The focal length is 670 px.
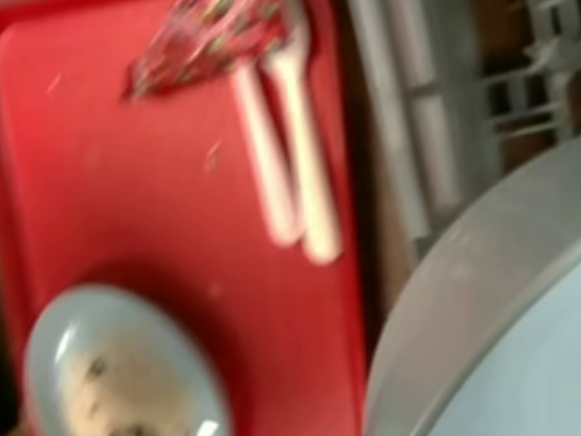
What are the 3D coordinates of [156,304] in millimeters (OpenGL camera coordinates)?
(-89, -59, -465)

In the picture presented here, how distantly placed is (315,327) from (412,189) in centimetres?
17.3

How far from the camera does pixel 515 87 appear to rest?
0.992 ft

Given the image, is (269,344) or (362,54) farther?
(269,344)

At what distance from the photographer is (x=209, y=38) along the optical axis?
0.386 metres

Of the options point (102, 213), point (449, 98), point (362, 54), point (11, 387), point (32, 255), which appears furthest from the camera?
point (11, 387)

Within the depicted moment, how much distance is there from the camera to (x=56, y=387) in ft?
1.715

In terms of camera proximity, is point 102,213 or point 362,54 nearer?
point 362,54

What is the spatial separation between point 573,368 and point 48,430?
0.488m

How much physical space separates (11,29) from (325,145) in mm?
255

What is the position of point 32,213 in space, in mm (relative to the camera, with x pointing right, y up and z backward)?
(-187, 3, -513)

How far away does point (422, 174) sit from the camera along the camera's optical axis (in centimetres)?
25.6

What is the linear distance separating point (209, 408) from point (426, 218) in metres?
0.255

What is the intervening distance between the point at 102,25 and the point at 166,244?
145 millimetres

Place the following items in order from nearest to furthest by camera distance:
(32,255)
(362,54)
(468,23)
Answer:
1. (468,23)
2. (362,54)
3. (32,255)

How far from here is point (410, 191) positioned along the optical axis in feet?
0.816

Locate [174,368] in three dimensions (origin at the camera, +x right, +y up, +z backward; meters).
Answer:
(-0.076, -0.102, -0.459)

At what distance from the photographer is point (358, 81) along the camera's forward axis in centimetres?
35.6

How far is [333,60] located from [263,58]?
42mm

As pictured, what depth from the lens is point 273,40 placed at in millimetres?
354

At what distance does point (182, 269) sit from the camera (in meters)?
0.447

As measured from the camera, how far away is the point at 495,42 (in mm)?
312

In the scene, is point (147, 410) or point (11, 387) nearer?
point (147, 410)
